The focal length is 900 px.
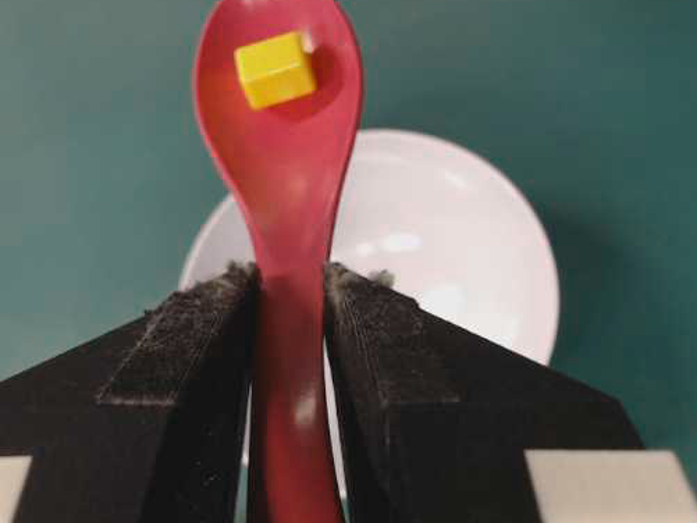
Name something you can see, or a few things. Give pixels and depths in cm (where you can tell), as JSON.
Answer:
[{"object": "white bowl", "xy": [451, 262], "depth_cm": 41.2}, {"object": "yellow hexagonal prism block", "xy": [274, 67]}, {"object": "red-pink spoon", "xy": [280, 149]}]

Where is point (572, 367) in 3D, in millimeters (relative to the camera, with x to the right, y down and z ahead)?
(99, 47, 405)

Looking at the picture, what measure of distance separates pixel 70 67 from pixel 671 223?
1.146ft

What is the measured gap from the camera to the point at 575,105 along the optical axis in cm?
46.0

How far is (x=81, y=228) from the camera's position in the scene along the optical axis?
1.592ft

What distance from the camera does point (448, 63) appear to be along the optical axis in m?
0.485

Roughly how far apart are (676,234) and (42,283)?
0.319 m

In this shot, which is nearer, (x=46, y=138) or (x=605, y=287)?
(x=605, y=287)

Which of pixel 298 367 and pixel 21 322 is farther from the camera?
pixel 21 322

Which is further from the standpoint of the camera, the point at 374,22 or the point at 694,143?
the point at 374,22

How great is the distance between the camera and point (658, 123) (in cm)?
44.7

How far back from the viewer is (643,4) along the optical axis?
477 mm

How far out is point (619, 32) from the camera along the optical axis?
0.472 meters

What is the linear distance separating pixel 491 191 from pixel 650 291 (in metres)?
0.096

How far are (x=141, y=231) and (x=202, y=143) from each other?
0.195 feet

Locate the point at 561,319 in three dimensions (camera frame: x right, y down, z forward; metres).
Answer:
(0.096, 0.026, 0.415)

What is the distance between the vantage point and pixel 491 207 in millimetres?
380

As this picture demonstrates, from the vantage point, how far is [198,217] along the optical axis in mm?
473
